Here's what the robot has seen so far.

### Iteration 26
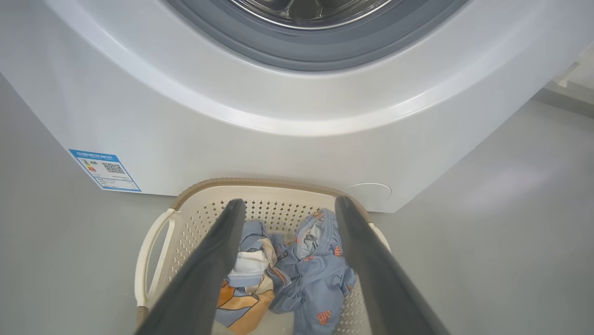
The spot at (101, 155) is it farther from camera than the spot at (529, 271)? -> no
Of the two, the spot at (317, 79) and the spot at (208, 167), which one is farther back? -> spot at (208, 167)

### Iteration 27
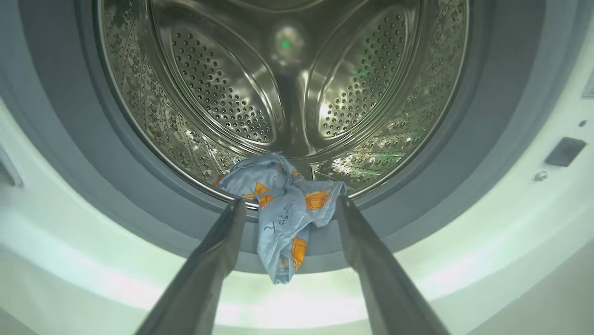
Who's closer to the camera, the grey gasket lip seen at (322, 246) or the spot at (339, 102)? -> grey gasket lip seen at (322, 246)
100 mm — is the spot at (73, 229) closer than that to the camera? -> no
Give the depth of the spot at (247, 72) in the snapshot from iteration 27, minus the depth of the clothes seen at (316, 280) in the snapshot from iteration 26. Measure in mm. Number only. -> 134
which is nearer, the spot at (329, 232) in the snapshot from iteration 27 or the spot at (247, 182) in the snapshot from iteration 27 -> spot at (329, 232) in the snapshot from iteration 27

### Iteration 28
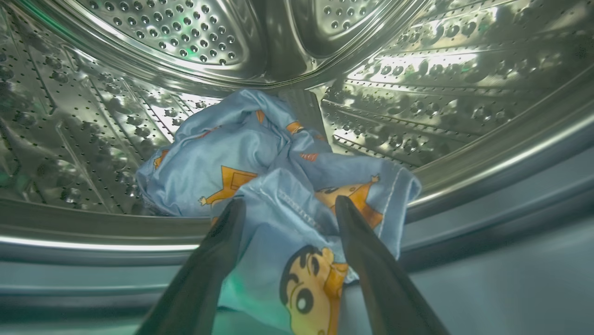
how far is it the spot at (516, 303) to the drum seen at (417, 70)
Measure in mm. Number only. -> 244

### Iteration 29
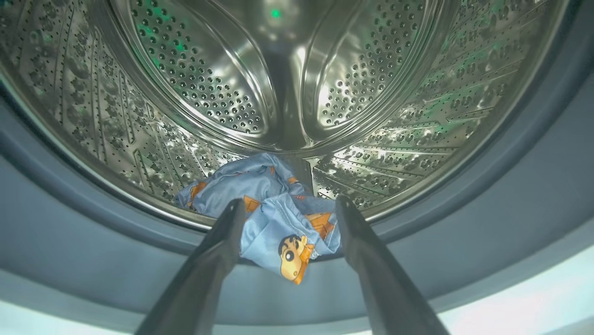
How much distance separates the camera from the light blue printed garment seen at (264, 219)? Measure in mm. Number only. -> 196
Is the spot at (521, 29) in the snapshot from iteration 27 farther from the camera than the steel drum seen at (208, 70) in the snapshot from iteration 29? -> no
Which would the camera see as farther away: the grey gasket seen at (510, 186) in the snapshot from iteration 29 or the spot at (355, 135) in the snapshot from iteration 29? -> spot at (355, 135) in the snapshot from iteration 29
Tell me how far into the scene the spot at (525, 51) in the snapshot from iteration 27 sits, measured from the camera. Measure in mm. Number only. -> 129
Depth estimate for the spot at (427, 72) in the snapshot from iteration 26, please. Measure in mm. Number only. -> 246
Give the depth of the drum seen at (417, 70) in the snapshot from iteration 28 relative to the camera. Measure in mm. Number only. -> 257
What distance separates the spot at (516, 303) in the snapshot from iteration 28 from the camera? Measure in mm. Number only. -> 76
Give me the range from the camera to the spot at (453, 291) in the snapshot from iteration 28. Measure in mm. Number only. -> 87
